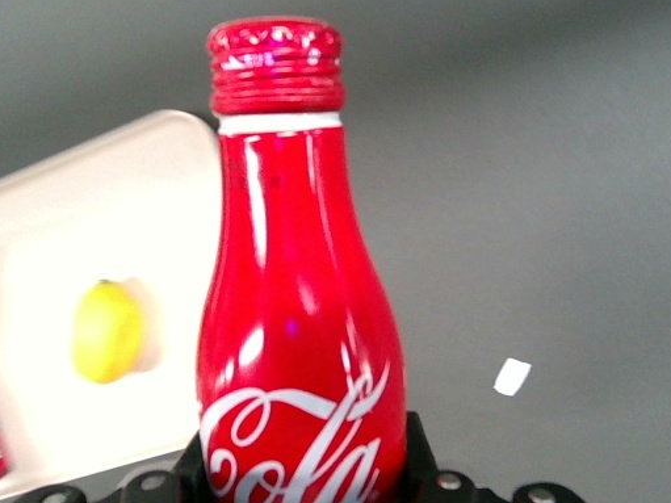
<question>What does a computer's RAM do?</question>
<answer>It temporarily holds the data and programs that the computer is currently using.</answer>
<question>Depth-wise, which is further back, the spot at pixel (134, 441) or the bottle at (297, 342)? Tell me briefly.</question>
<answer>The spot at pixel (134, 441) is the farther one.</answer>
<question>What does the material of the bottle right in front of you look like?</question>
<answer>It looks like shiny, painted metal, probably aluminium.</answer>
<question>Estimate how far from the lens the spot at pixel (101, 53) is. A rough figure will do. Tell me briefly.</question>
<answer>That's 39 centimetres.</answer>
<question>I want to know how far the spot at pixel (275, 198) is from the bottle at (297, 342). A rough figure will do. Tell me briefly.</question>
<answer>Around 3 centimetres, point to point.</answer>
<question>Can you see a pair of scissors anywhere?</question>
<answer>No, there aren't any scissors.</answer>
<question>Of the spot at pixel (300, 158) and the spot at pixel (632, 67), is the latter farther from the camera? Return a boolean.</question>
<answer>True</answer>
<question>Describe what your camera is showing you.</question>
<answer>A red Coca-Cola bottle stands close to my black gripper, with a pale tray holding a yellow object behind it and a small white scrap on a grey surface.</answer>
